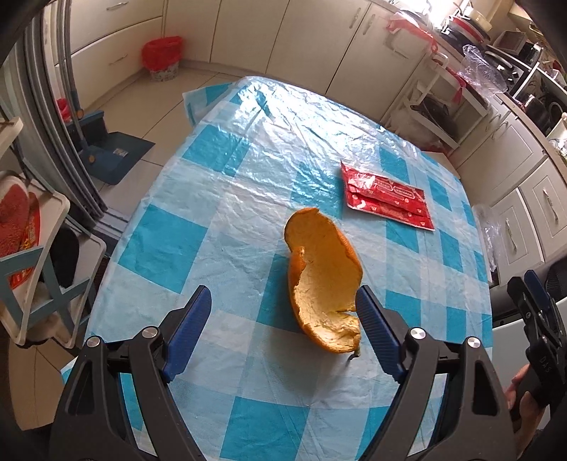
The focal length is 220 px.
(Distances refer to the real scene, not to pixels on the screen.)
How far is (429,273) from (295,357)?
0.612 ft

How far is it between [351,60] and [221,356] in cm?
128.6

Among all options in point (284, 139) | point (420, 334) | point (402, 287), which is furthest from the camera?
point (284, 139)

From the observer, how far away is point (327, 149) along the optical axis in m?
0.255

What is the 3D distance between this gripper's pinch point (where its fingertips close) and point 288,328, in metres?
0.041

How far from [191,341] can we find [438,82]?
51.87 inches

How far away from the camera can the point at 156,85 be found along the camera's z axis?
88.5cm

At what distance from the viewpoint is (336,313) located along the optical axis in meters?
0.149

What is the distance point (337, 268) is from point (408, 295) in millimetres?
102

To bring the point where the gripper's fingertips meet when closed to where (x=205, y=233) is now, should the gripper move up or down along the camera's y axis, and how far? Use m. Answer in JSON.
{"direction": "up", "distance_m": 0.033}

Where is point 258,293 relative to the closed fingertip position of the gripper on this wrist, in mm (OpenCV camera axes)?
(-17, 11, 24)

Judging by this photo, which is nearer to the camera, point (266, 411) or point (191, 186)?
point (266, 411)

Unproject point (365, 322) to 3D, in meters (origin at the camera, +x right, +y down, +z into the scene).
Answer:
(0.043, 0.048, 0.100)

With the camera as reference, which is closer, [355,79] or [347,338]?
[347,338]

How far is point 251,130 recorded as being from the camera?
0.755 ft

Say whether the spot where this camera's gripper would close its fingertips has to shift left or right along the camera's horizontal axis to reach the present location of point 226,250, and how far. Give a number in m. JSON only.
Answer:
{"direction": "left", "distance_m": 0.042}

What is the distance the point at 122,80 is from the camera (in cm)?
74.5

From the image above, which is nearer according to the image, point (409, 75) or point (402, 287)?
point (402, 287)

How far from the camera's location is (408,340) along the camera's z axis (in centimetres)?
6.7

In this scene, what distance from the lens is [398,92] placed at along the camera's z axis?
0.915 meters

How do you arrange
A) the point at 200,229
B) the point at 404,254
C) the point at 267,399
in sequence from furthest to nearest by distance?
the point at 404,254 > the point at 200,229 > the point at 267,399

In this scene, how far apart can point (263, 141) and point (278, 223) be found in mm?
103

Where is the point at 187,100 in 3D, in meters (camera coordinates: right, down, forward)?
(-0.197, -0.270, 0.364)

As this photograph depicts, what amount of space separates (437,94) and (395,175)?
42.04 inches

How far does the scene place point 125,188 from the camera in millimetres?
599

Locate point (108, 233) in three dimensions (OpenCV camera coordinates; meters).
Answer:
(-0.530, 0.010, 0.513)

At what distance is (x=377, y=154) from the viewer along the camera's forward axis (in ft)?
0.946
